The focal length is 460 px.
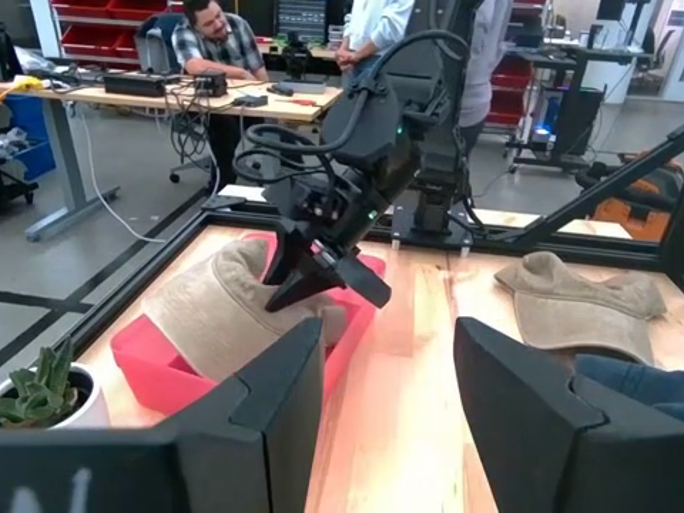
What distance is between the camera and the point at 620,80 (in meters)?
3.595

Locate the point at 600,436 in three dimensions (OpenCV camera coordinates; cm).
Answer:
(3.2, 2.2, 5.5)

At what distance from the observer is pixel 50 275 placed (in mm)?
2291

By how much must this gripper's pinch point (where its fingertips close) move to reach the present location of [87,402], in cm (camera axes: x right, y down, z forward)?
(-19.6, 8.5, 22.4)

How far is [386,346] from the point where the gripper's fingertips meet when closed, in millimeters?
419

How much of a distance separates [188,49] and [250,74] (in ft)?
1.065

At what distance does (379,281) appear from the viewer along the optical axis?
408mm

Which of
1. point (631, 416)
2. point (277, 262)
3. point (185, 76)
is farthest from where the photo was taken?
point (185, 76)

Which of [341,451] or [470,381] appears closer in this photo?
[470,381]

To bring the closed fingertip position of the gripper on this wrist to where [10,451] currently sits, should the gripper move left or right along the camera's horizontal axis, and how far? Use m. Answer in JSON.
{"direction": "left", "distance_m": 0.038}

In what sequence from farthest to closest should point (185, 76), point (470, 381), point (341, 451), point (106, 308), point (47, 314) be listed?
point (185, 76), point (47, 314), point (106, 308), point (341, 451), point (470, 381)

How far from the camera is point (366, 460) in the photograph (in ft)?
1.264

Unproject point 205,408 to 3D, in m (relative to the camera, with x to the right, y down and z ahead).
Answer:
(-0.019, 0.021, 0.064)

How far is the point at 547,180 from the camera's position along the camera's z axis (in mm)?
3676

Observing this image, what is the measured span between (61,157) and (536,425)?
10.503 feet

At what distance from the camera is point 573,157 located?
3712mm

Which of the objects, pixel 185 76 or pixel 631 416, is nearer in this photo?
pixel 631 416

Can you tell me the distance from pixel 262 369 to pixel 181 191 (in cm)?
348.3

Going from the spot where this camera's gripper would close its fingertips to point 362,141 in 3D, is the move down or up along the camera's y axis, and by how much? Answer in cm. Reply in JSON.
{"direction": "up", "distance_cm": 11.2}

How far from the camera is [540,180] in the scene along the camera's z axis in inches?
144.42

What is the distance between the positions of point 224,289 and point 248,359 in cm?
6.6

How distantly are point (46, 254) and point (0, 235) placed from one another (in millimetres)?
396

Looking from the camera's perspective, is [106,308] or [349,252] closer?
[349,252]

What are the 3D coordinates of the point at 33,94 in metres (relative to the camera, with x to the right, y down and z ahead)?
(-1.427, -0.748, 2.147)

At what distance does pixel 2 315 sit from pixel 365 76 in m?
2.210

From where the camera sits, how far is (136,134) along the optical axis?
451.3cm

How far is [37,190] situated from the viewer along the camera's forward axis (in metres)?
3.209
